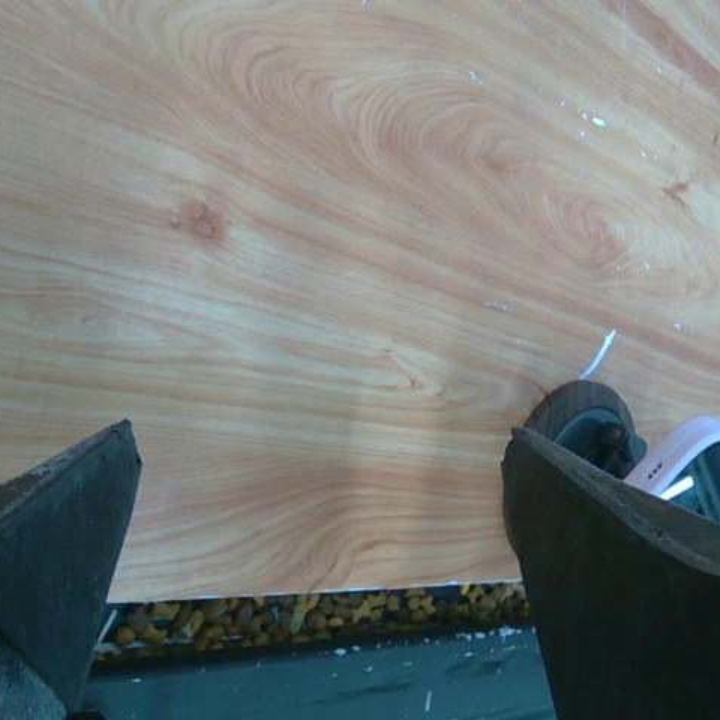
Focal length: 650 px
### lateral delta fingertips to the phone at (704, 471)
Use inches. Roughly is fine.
5 in to the right

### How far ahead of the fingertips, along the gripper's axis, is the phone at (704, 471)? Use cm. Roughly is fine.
2 cm

